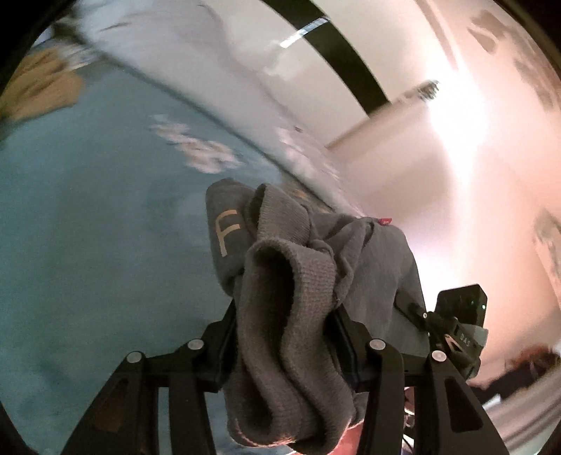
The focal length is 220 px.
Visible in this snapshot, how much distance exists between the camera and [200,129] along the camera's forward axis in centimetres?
40.7

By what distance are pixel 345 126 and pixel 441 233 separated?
1.531 m

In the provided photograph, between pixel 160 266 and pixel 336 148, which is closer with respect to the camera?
pixel 160 266

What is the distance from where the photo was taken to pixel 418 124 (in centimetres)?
244.4

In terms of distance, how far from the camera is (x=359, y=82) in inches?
55.92

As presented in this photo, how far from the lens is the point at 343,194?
89.2 centimetres

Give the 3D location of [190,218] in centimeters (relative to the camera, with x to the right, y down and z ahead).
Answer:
(-12.9, -3.7, 27.8)

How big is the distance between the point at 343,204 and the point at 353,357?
0.808 meters

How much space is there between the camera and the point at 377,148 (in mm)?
2969

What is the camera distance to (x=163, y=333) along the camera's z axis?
0.576 feet

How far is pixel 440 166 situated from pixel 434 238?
1037mm

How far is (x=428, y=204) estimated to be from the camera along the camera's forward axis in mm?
2104

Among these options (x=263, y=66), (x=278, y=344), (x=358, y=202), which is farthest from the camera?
(x=263, y=66)

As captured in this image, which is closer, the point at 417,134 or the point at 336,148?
the point at 417,134

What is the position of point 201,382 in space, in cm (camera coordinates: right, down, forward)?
(-3.0, 5.1, 6.4)

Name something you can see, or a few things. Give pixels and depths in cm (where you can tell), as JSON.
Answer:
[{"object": "grey sweater", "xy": [298, 280], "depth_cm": 9.1}, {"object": "bed", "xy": [87, 245]}]

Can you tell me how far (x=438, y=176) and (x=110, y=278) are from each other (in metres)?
3.008

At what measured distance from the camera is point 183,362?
6.6 centimetres
